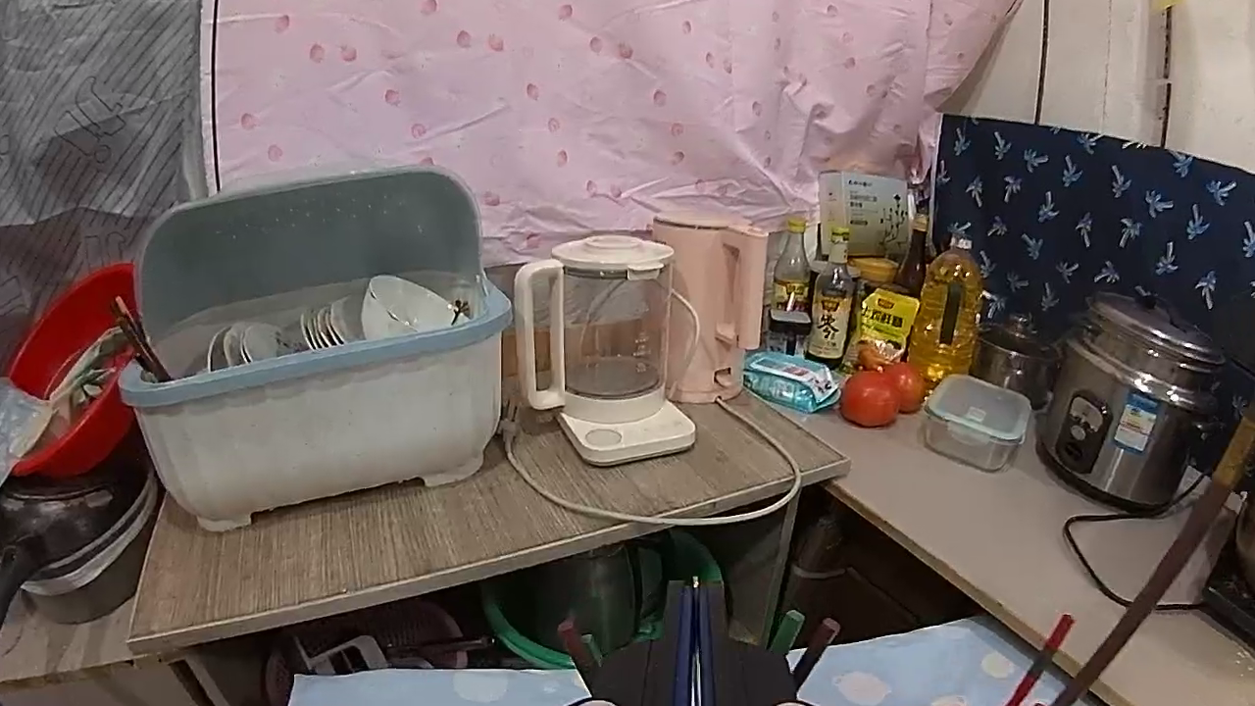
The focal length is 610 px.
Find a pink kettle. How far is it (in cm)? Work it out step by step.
Location: (711, 315)
Opposite edges: (699, 403), (710, 222)
Size in the image = sqrt((710 - 699)**2 + (403 - 222)**2) = 181 px
True size ~ 23.9 cm
Distance = focal length * true size / size in the image = 610 * 23.9 / 181 = 80.5 cm
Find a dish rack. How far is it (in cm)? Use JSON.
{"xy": [322, 382], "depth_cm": 45.1}
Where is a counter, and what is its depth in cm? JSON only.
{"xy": [989, 509], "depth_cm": 68.6}
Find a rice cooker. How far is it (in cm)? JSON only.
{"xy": [1125, 412], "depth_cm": 64.0}
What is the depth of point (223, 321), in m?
0.550
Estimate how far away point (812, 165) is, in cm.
103.4
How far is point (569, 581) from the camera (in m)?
0.751
